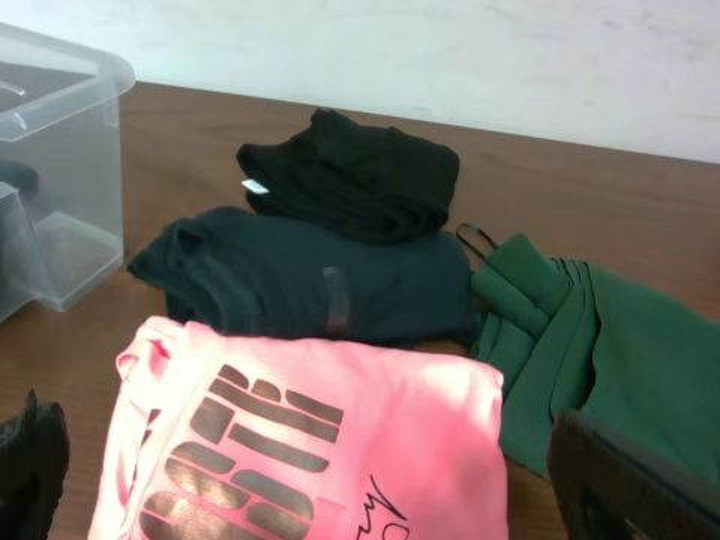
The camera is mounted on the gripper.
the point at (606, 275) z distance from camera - 335 mm
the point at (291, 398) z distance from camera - 221 mm
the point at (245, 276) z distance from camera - 290 mm
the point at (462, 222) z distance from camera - 448 mm
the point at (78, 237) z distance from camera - 295 mm
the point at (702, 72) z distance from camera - 580 mm
